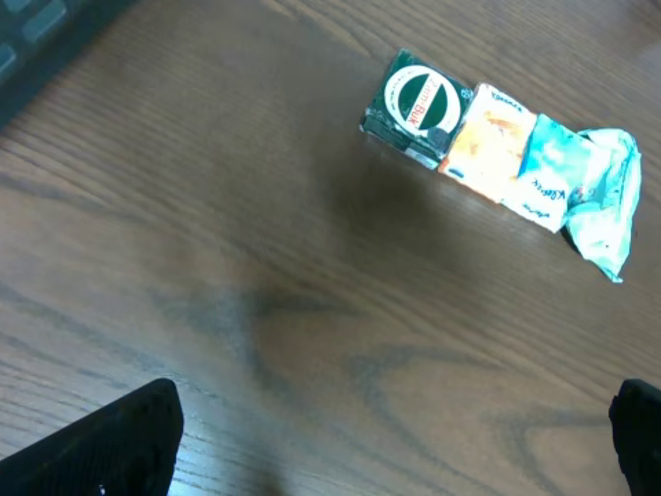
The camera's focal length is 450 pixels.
- My fingers vs the green pack seen at x=412, y=117: how far apart, left to right in metres?
- That's 0.013 metres right.
- Figure out if the end effector must move up or down in its own image frame to point at the green pack seen at x=412, y=117.
- Camera frame says up.
- Q: how far are the fingertips from the teal tissue packet seen at x=577, y=190 in metres?
- I'd put it at 0.273 metres.
